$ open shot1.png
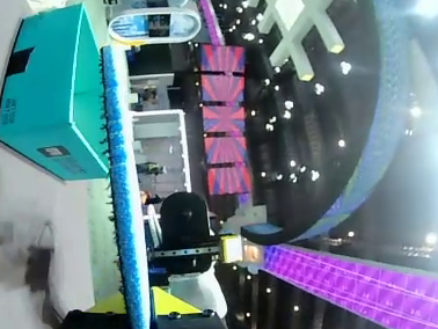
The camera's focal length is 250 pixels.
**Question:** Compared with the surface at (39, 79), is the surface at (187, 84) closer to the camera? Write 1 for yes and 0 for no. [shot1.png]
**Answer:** 0

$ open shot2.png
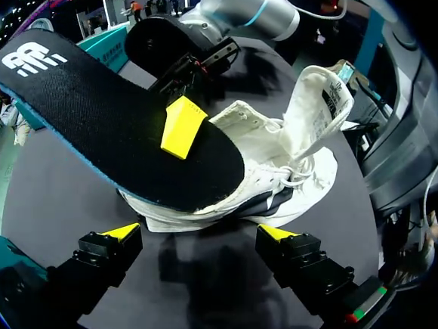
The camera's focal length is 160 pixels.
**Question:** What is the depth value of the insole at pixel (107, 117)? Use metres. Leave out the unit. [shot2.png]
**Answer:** 0.07

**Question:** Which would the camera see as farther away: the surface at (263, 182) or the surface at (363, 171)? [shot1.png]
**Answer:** surface at (263, 182)

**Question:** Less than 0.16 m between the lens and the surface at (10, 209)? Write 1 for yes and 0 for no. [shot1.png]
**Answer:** 0

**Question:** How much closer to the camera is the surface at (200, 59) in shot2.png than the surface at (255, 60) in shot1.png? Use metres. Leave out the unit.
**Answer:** 6.63

